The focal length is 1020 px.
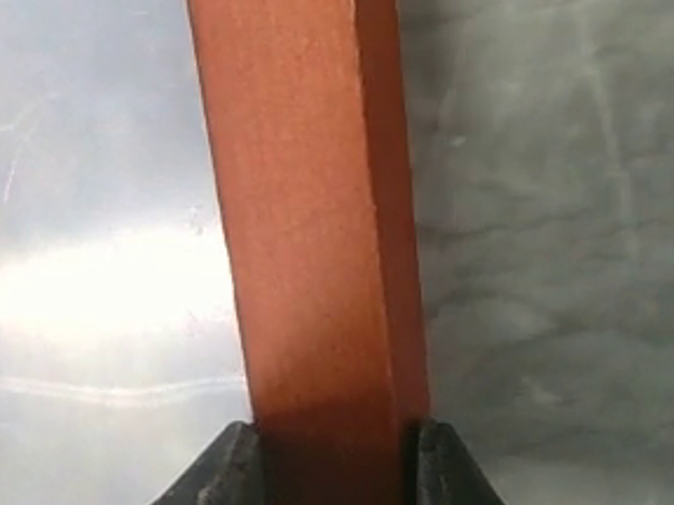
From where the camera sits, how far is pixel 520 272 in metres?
0.142

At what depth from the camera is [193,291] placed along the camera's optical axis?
15.7cm

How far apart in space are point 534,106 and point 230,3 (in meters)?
0.041

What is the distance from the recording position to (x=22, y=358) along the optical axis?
0.559 ft

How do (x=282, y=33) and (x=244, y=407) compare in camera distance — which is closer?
(x=282, y=33)

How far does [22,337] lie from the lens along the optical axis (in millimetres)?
169

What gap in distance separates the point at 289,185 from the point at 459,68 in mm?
28

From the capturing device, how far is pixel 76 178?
156 mm

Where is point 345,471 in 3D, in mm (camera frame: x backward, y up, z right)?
(-137, -30, 1)

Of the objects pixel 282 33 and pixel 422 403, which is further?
pixel 422 403

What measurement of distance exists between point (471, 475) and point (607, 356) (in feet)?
0.123

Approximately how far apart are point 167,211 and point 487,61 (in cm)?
5.3

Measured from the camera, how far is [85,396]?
170 millimetres

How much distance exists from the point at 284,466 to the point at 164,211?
0.043m

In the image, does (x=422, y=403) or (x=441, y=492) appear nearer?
(x=441, y=492)

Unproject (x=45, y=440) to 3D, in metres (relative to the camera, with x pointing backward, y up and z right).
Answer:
(-0.176, -0.033, -0.050)

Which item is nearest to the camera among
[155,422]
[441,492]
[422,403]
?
[441,492]

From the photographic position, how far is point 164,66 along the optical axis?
14.6 centimetres

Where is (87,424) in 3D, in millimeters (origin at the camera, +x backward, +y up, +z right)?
(-172, -29, -42)

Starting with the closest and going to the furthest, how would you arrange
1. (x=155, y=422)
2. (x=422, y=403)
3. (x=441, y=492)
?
(x=441, y=492)
(x=422, y=403)
(x=155, y=422)

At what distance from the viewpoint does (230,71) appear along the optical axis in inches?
4.90

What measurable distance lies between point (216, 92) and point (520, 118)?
0.040 meters

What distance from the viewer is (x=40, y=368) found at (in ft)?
0.558
